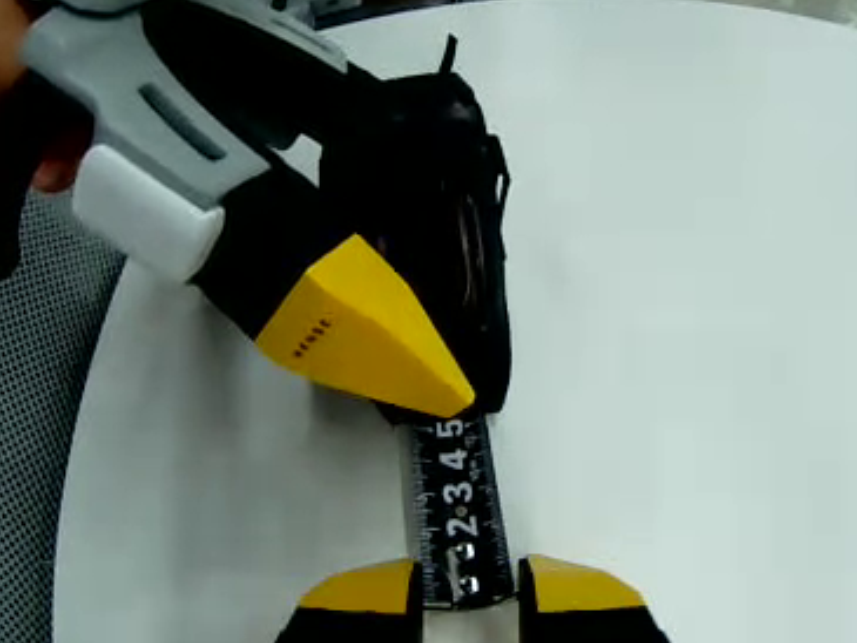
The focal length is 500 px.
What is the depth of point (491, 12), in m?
0.359
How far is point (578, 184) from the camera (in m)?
0.223
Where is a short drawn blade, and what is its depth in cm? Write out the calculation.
Pixel: (451, 501)
Endpoints: (416, 522), (502, 509)
Size in pixels = sqrt((502 - 416)^2 + (522 - 509)^2) = 87 px
Actual size: about 2.4 cm
Depth = focal length * actual size / size in pixels = 500 * 2.4 / 87 = 13.8 cm
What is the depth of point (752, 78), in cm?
28.6
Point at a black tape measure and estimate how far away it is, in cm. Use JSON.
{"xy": [433, 214], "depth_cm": 11.8}
